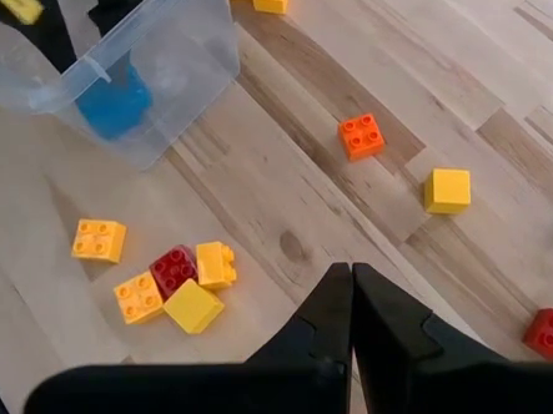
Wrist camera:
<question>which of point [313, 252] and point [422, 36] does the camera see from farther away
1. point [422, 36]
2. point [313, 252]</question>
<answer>1</answer>
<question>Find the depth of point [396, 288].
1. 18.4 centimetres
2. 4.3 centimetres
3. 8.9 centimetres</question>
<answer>3</answer>
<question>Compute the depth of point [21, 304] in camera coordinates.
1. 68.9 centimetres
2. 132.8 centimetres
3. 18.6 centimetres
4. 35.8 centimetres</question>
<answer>4</answer>
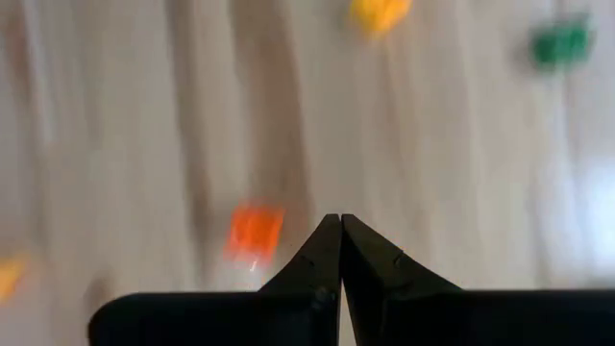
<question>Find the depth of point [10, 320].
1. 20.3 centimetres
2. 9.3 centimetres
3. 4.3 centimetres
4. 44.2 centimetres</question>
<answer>1</answer>
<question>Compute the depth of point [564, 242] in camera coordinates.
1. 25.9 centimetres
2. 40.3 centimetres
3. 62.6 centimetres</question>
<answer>1</answer>
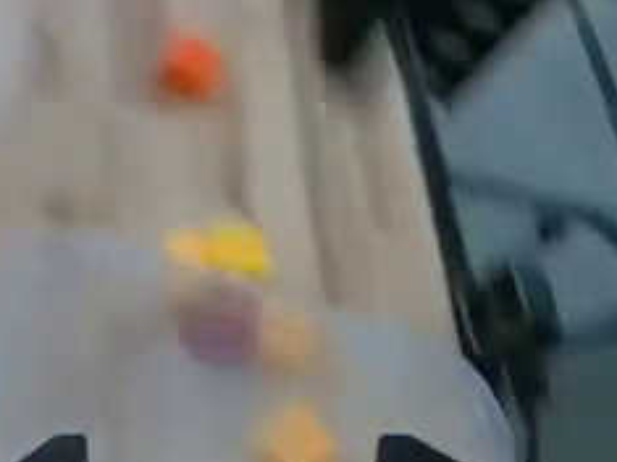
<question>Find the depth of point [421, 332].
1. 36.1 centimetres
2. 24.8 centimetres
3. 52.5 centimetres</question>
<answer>3</answer>
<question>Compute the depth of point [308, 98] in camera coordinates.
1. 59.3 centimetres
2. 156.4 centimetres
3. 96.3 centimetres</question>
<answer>1</answer>
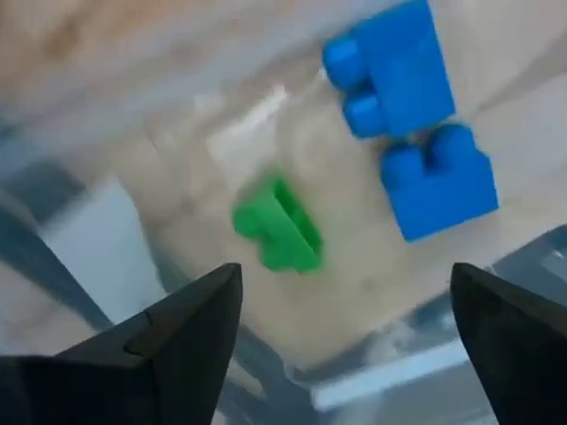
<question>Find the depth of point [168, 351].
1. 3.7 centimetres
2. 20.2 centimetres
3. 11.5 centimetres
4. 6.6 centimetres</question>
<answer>4</answer>
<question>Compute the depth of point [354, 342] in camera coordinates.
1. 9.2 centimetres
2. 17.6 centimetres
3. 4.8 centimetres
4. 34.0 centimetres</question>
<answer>4</answer>
